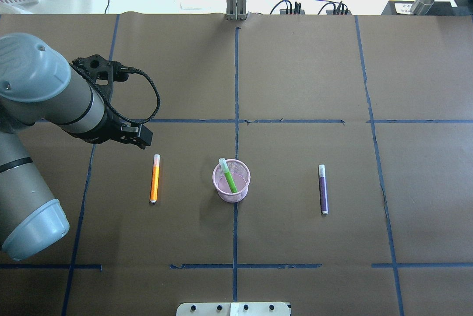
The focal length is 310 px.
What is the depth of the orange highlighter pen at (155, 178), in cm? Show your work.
True size ≈ 13.7 cm
Endpoints: (153, 203), (157, 153)
Apparent size = √((157 - 153)² + (203 - 153)²) = 50 px
Distance from the camera = focal length · true size / apparent size = 310 · 13.7 / 50 = 84.9 cm
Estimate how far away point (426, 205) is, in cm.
81.8
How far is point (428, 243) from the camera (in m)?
0.785
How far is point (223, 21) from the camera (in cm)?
102.5
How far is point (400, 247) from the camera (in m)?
0.778
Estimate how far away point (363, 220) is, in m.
0.797
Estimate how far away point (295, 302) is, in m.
0.729
